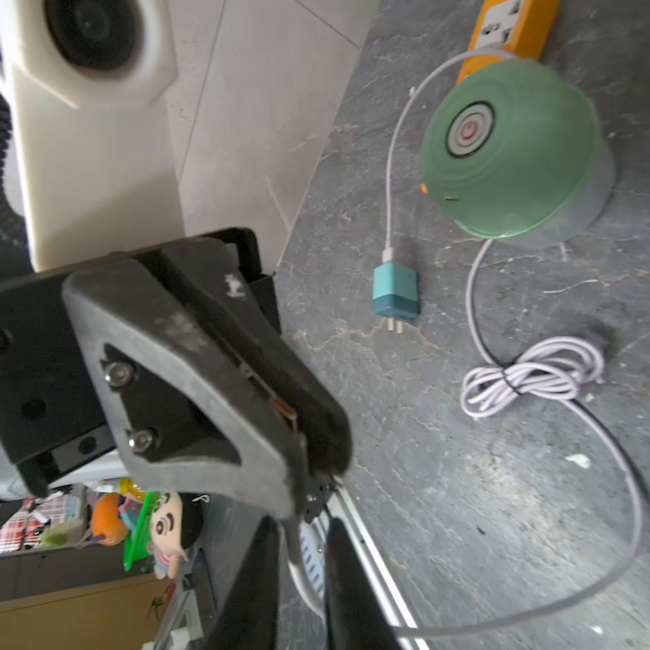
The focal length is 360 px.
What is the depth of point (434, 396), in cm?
33.6
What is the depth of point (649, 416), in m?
0.212
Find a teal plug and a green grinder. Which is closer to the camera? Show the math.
Teal plug: pixel (395, 292), depth ≈ 34.8 cm
Green grinder: pixel (517, 161), depth ≈ 18.5 cm
Depths: 18.5 < 34.8
Closer to the camera: green grinder
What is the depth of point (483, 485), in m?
0.286
